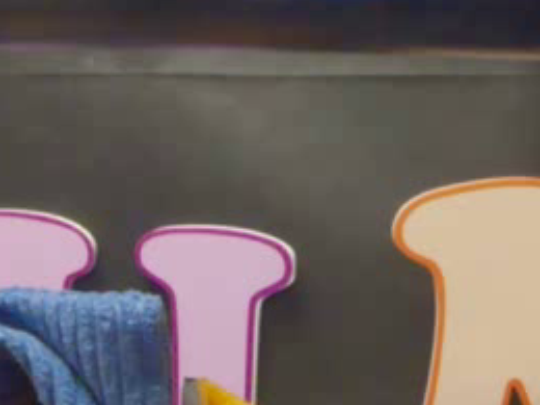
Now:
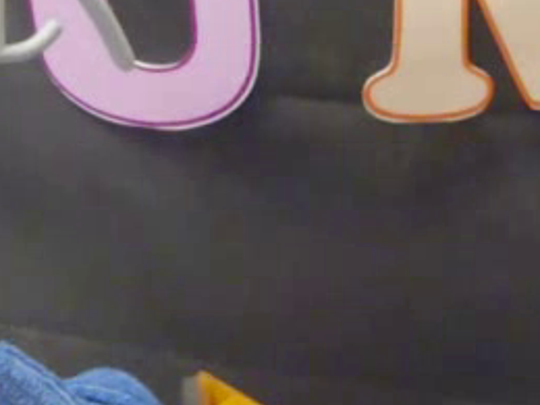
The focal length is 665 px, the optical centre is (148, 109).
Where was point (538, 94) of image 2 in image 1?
out of view
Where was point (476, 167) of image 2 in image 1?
out of view
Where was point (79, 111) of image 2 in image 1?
out of view
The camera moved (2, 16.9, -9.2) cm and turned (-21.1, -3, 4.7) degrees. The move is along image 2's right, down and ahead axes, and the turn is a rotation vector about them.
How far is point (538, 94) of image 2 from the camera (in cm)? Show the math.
Match in image 1: out of view, so can't triangulate
Estimated depth ≈ 52.0 cm
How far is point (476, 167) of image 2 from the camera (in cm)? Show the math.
Match in image 1: out of view, so can't triangulate
Estimated depth ≈ 56.1 cm
